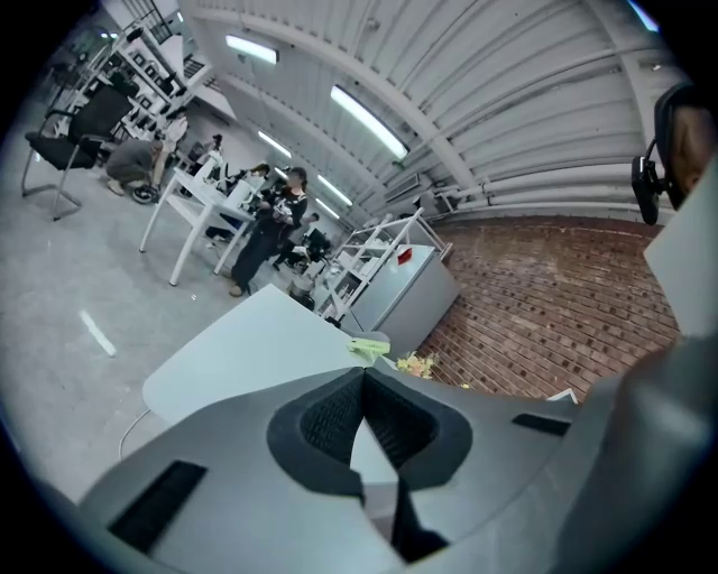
**Tell me how much more distant point (387,268) is than point (256,335). (Unit: cm)**
129.0cm

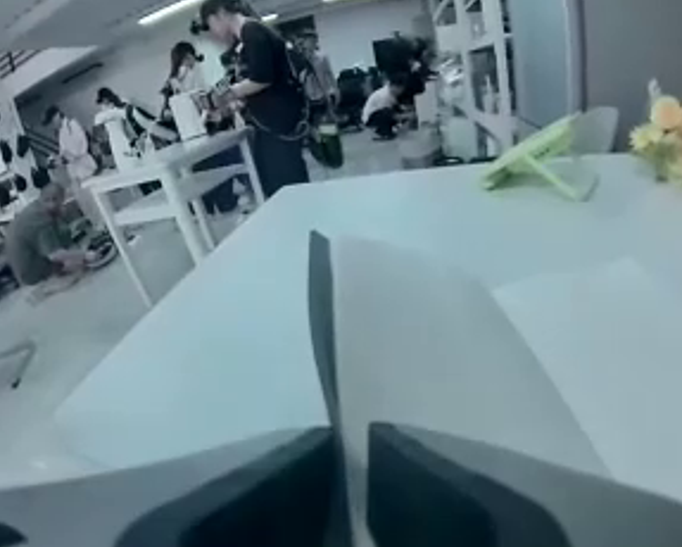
**Tell me how much more distant point (436,162) is than point (585,179). (Unit: cm)**
215.7cm

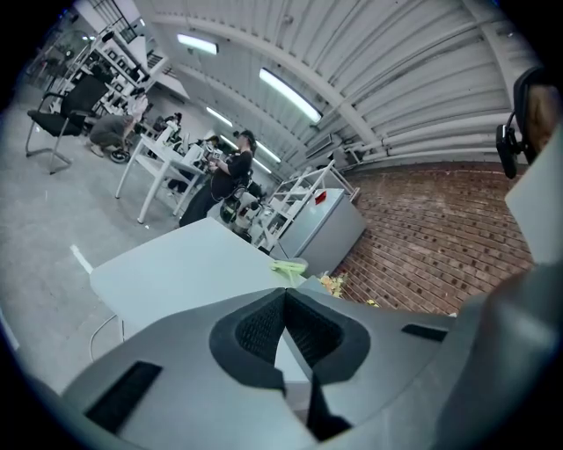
**Tell me how much more distant point (248,112) is than point (361,225). (Unit: cm)**
186.3cm

